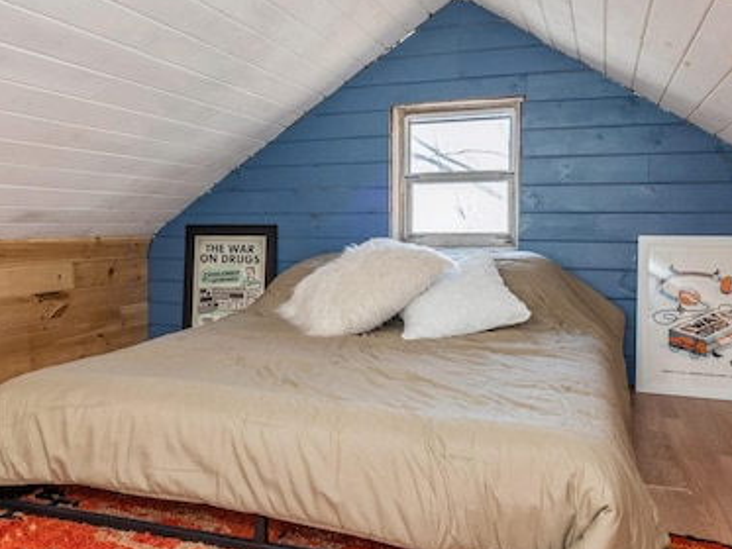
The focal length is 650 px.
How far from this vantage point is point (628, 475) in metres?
1.41

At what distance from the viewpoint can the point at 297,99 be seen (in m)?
3.44

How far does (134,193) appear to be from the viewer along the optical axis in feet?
11.1

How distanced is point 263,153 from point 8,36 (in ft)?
6.67

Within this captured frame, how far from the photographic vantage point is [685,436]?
2665 millimetres

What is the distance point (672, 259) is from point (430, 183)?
48.5 inches

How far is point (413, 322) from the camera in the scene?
259 centimetres

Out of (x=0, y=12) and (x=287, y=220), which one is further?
(x=287, y=220)

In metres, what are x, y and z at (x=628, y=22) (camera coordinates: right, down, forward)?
(0.88, -0.86, 2.26)

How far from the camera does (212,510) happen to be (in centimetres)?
194

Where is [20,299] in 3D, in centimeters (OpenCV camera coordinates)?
(-178, 13, 323)

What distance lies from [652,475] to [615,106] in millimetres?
1811

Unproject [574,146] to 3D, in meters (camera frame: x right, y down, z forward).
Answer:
(1.02, -0.65, 3.33)

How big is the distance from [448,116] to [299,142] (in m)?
0.86

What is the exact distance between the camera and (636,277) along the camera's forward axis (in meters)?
3.31

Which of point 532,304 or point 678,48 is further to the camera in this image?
point 532,304

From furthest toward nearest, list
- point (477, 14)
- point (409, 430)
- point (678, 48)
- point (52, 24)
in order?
point (477, 14), point (678, 48), point (52, 24), point (409, 430)

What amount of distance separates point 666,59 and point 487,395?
151 cm

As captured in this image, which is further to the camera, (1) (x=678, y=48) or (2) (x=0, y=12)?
(1) (x=678, y=48)

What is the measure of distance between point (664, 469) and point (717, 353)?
1.14 meters

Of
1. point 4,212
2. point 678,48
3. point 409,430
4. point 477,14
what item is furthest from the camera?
point 477,14

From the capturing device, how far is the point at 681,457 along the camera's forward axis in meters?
2.43

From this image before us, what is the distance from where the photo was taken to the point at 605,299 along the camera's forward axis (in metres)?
3.31
